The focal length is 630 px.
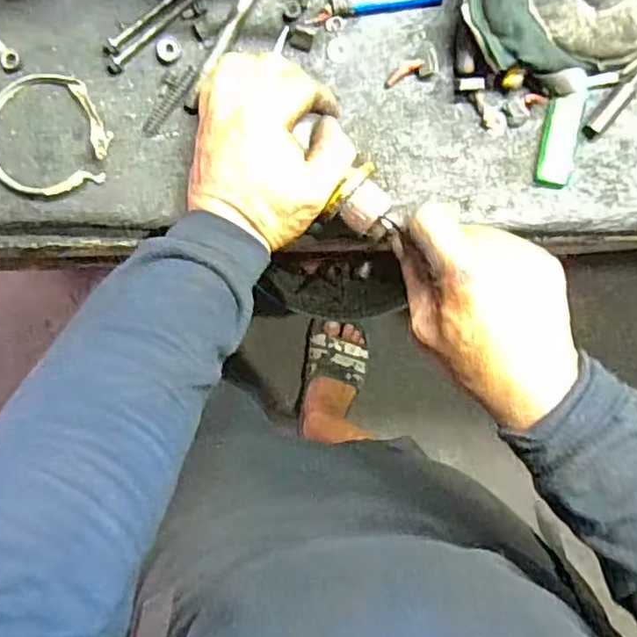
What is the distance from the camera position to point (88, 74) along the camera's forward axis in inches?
16.85

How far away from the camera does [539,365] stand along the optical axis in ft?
1.159

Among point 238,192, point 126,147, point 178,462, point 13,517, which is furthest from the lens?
point 126,147

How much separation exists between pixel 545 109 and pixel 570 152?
0.035 m

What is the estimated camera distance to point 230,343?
1.241ft

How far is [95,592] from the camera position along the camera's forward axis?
0.861 ft

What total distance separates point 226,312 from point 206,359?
3.2 cm

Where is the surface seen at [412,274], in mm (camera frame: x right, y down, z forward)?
(57, -29, 388)

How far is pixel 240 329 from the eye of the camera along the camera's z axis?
38.4 centimetres

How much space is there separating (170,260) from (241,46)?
0.176 m

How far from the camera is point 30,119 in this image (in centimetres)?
42.7

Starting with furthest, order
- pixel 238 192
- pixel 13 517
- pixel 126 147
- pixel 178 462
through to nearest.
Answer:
1. pixel 126 147
2. pixel 238 192
3. pixel 178 462
4. pixel 13 517

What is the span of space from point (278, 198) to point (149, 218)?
117 millimetres

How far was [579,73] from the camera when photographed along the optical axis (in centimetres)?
42.3

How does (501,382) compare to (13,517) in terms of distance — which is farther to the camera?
(501,382)

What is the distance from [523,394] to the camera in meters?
0.349

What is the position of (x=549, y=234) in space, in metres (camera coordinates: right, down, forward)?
(0.167, -0.064, 0.463)

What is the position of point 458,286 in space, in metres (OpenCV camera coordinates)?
(0.074, -0.019, 0.343)

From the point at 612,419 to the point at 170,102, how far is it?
1.118 feet

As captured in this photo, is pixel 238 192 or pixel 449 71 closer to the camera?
pixel 238 192

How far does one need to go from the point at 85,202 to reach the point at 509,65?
30.7cm

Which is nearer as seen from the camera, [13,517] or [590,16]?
[13,517]

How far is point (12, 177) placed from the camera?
1.406ft
